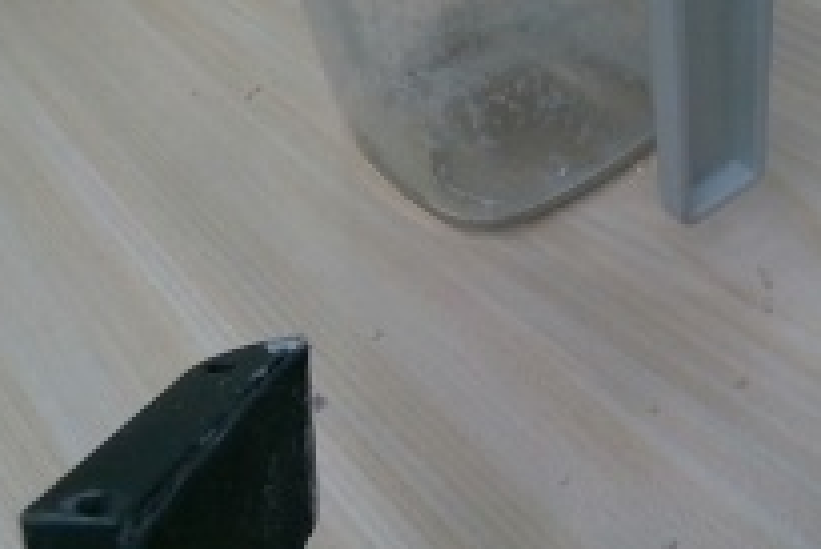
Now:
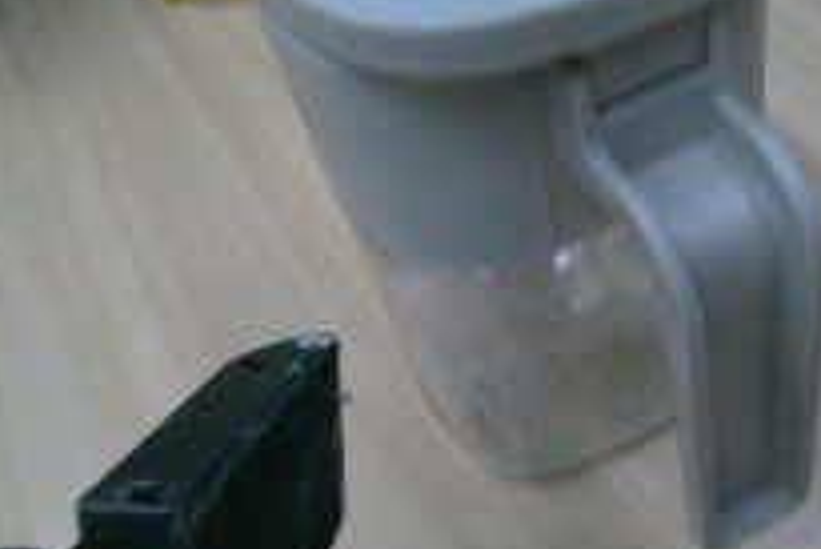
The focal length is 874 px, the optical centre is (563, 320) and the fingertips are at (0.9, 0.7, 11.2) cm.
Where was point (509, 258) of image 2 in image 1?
out of view
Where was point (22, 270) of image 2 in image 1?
out of view
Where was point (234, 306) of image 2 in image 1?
[167, 135]
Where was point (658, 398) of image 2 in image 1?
[626, 129]
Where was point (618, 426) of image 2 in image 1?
[583, 165]
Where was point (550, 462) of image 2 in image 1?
[514, 209]
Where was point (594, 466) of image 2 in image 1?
[556, 212]
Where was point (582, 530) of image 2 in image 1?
[555, 263]
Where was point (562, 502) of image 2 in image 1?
[531, 245]
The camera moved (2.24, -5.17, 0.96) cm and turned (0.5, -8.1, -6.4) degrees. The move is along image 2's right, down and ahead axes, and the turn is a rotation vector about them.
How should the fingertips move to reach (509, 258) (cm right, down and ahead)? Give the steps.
Match in image 1: out of view, so can't triangulate
Depth ≈ 14.2 cm
Right of the camera = (x − centre x) × depth / focal length = (509 − 563) × 14.2 / 874 = -0.9 cm
Down from the camera = (y − centre y) × depth / focal length = (258 − 320) × 14.2 / 874 = -1.0 cm
From the fingertips = (right, down, depth) − fingertips = (-0.9, -1.0, 14.2) − (0.9, 0.7, 11.2) = (-1.8, -1.7, 3.0) cm
Would the fingertips close on that exact spot? no
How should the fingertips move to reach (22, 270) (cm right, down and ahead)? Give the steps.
Match in image 1: out of view, so can't triangulate
Depth ≈ 24.5 cm
Right of the camera = (x − centre x) × depth / focal length = (22 − 563) × 24.5 / 874 = -15.2 cm
Down from the camera = (y − centre y) × depth / focal length = (270 − 320) × 24.5 / 874 = -1.4 cm
From the fingertips = (right, down, depth) − fingertips = (-15.2, -1.4, 24.5) − (0.9, 0.7, 11.2) = (-16.1, -2.1, 13.3) cm
Would the fingertips close on that exact spot? no
